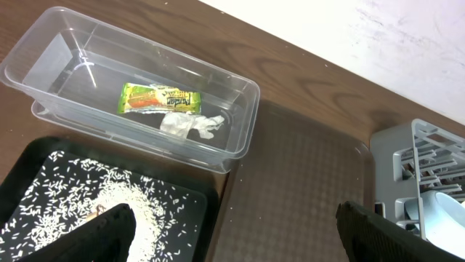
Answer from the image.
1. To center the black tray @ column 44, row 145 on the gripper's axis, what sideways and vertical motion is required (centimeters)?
Left: 28.0 cm, down: 9.9 cm
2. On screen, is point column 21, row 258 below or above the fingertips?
Below
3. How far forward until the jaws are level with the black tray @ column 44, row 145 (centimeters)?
Roughly 22.8 cm
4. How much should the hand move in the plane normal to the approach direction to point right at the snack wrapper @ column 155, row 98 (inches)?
Left: 5.4 in, down: 2.2 in
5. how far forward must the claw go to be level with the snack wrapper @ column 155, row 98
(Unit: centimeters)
Roughly 32.1 cm
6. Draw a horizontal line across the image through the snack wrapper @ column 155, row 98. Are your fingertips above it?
No
